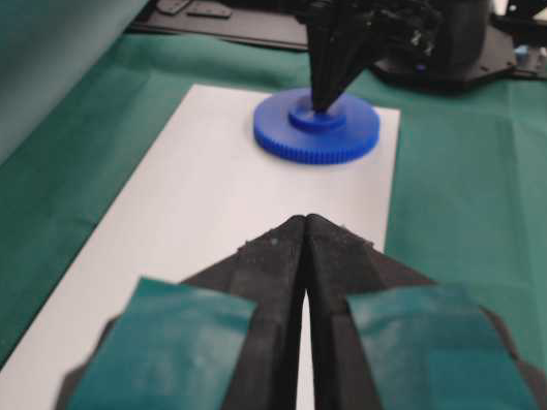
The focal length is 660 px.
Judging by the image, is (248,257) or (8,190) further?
(8,190)

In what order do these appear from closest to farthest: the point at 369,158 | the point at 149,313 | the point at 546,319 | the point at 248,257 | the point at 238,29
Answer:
the point at 149,313 → the point at 248,257 → the point at 546,319 → the point at 369,158 → the point at 238,29

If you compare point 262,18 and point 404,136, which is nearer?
point 404,136

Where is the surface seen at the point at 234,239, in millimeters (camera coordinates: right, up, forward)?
(-26, -23, 436)

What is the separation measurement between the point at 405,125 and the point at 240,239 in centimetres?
21.2

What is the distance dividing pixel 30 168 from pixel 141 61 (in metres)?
0.203

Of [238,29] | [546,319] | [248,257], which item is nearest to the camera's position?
[248,257]

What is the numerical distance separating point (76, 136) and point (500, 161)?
0.346 meters

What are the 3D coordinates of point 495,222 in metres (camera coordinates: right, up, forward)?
(0.157, -0.012, 0.463)

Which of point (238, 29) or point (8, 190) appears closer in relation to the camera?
point (8, 190)

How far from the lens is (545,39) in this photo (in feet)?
2.358

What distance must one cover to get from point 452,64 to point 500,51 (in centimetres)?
7.0

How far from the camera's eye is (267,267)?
0.109 meters

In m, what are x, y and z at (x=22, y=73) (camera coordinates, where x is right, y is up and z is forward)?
(-0.206, 0.108, 0.544)

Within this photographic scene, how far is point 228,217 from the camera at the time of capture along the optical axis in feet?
1.496

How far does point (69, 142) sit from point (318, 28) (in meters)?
0.220

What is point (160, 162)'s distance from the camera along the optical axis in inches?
20.11

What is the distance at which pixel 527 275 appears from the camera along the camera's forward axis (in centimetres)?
41.8

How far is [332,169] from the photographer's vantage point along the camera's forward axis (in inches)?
20.06

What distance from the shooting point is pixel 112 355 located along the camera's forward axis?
7.4cm

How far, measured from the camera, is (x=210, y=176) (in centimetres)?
49.7

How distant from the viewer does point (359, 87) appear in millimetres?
622

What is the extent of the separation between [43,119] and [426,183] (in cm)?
32.5
